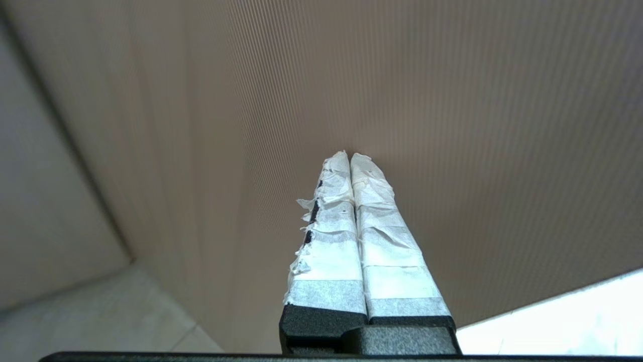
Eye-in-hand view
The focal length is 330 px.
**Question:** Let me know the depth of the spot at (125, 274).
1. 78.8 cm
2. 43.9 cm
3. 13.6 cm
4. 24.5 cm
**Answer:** 1

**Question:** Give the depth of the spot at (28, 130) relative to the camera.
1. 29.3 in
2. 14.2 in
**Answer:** 2

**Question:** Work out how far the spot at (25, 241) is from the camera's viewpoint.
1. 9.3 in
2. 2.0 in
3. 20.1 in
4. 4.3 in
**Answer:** 3

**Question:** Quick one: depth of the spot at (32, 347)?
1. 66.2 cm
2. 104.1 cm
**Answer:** 1

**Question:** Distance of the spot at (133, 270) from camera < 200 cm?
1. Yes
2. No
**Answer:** 1

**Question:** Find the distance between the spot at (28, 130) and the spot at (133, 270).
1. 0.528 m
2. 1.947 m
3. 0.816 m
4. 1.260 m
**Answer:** 1

